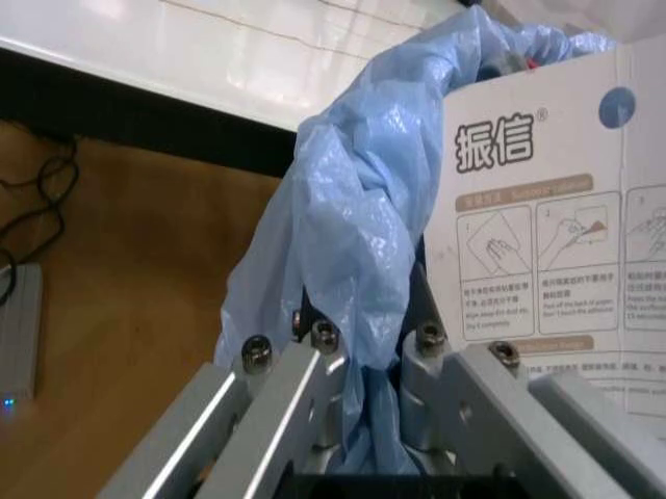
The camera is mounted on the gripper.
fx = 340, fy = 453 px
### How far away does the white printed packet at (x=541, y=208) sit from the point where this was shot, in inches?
4.3 in.

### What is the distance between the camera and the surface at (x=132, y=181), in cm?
110.9 cm.

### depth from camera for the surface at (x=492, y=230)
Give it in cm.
11.3 cm.

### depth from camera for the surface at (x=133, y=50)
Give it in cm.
19.1 cm.

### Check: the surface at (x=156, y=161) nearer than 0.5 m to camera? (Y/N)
N.

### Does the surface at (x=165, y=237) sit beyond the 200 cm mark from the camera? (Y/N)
N.

